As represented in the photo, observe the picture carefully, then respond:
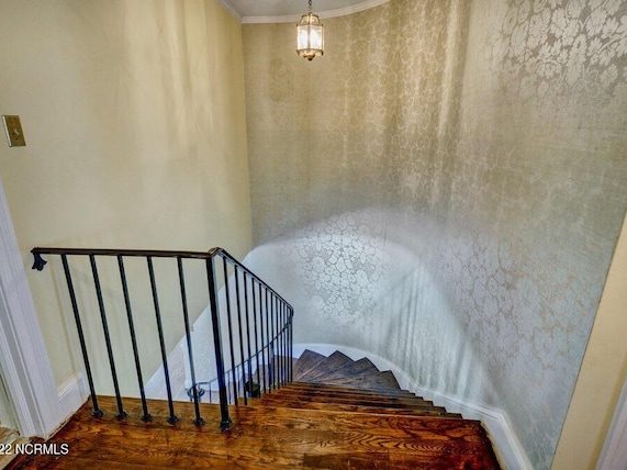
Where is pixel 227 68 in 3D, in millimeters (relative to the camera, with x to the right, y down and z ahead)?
(-904, -1765, 3554)

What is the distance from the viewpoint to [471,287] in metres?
2.16

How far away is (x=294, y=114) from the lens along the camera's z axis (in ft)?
13.2

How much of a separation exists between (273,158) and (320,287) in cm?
186

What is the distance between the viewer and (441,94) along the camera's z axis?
2.71 m

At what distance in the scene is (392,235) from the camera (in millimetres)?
3778

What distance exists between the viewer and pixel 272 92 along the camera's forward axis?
13.1 feet

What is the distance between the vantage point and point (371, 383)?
4178 mm

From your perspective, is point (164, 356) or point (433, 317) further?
point (433, 317)

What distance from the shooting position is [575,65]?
1.21 meters

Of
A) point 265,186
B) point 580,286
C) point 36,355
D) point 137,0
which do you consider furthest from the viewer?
point 265,186

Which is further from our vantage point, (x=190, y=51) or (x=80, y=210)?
(x=190, y=51)

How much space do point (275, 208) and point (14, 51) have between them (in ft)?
10.5

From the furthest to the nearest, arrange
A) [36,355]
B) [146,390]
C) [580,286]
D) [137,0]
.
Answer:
1. [146,390]
2. [137,0]
3. [36,355]
4. [580,286]

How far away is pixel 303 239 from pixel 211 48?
241cm

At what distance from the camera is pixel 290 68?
3.90 meters

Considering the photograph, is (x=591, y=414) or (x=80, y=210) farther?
(x=80, y=210)

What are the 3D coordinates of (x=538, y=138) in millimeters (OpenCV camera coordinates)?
(991, -423, 1438)

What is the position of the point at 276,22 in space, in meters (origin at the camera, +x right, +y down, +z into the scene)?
(-0.42, -2.40, 3.77)

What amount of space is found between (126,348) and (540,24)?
2.87 metres

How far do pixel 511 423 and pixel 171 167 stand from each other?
2720 millimetres

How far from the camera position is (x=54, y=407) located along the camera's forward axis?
1.60 m

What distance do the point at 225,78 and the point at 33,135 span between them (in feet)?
7.91
